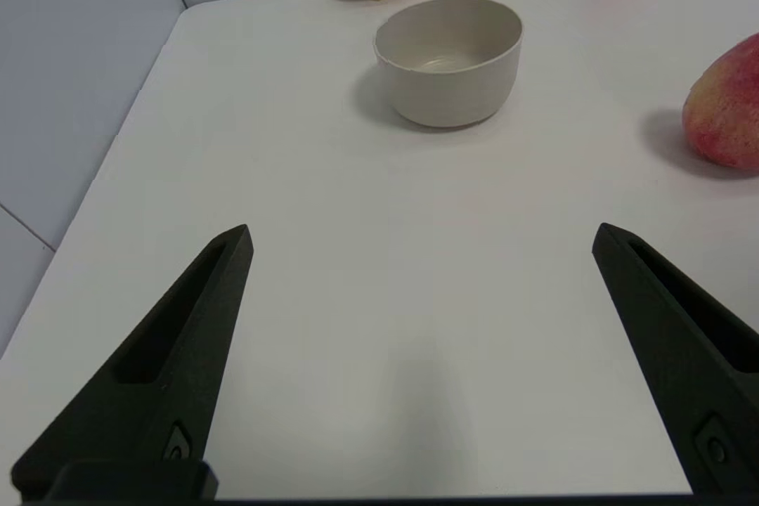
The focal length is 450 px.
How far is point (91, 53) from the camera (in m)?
0.391
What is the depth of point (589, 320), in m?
0.233
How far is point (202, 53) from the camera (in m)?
0.489
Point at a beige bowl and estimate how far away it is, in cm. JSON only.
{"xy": [448, 41], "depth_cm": 39.0}
